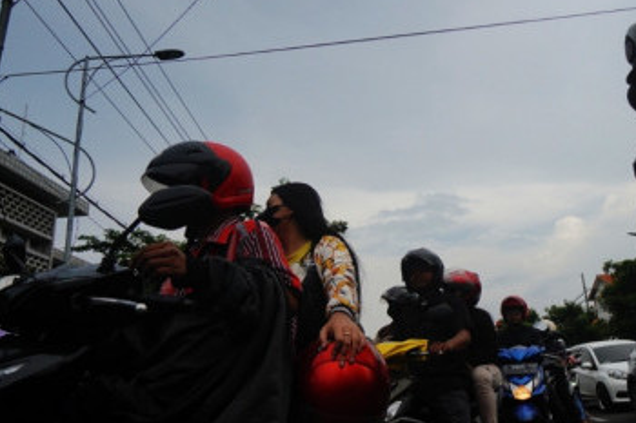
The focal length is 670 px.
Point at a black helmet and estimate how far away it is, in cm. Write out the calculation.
Location: (204, 173)
Opposite edges: (151, 160), (253, 184)
Size in the image = √((253 − 151)² + (184 − 160)²) = 105 px
True size ≈ 31.0 cm
Distance = focal length × true size / size in the image = 670 × 31.0 / 105 = 197.8 cm
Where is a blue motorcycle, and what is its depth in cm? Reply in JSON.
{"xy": [527, 409], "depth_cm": 451.3}
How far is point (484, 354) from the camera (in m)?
4.563
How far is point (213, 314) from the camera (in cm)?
173.2
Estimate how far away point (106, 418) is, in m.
1.647
